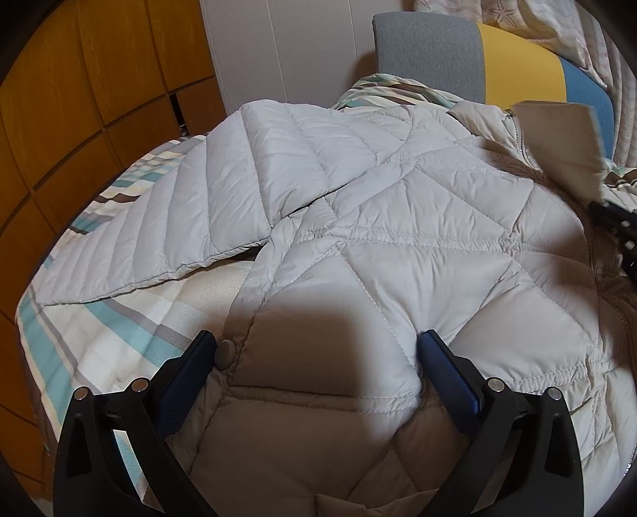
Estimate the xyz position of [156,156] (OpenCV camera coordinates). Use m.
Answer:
(-0.344, -0.231, 0.396)

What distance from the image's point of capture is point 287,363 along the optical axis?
0.306 feet

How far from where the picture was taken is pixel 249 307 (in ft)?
0.371

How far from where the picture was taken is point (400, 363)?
0.091 meters

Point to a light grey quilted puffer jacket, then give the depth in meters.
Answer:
[398,247], 0.120 meters

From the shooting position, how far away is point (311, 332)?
0.097 metres

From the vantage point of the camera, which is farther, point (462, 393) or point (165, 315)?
point (165, 315)

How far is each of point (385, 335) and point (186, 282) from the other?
142 millimetres

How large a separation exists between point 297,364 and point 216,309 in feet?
0.254

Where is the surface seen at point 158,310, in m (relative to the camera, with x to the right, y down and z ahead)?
(-0.116, 0.032, 0.148)

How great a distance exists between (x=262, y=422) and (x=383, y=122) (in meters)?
0.260

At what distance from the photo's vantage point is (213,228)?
0.521 feet

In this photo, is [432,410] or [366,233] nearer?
[432,410]

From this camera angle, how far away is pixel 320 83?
0.980 metres

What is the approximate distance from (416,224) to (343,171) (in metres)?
0.058

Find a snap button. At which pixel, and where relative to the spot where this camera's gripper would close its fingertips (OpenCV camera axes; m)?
(225, 353), offset (-0.044, 0.006, -0.027)

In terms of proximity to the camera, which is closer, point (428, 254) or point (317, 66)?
point (428, 254)

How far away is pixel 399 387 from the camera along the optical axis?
0.279ft

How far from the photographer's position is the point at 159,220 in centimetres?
18.6
